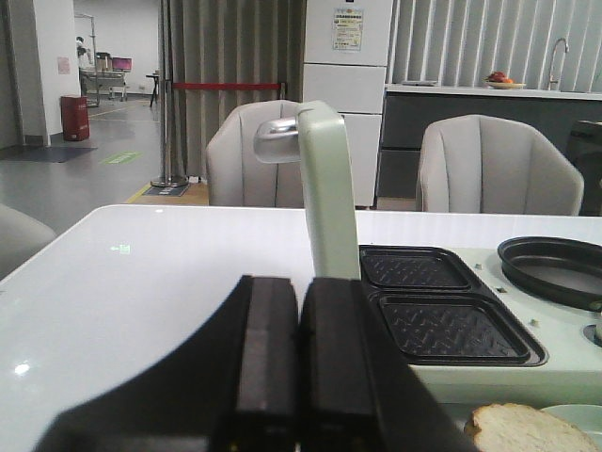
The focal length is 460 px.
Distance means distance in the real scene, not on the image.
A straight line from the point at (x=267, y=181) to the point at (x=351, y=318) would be 1562 millimetres long.
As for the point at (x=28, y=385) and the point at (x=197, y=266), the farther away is the point at (x=197, y=266).
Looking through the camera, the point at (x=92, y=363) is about 442 millimetres away.
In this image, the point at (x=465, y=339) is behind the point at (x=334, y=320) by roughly 314 millimetres.
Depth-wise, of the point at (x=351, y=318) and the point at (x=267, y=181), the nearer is the point at (x=351, y=318).
